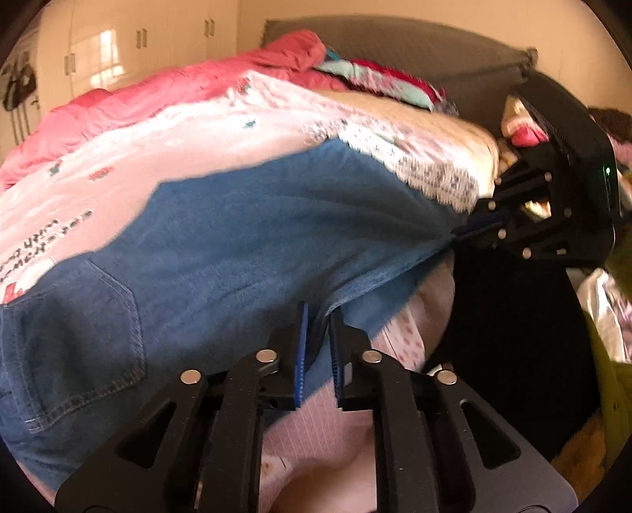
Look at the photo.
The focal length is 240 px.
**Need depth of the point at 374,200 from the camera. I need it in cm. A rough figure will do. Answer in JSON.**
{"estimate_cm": 23}

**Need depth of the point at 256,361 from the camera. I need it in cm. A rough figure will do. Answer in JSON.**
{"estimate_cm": 7}

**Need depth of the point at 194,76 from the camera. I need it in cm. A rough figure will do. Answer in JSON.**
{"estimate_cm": 64}

